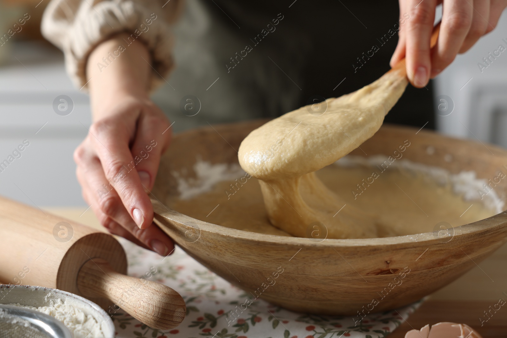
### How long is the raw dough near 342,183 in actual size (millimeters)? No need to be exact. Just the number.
230

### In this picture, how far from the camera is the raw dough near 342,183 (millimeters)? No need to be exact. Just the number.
499

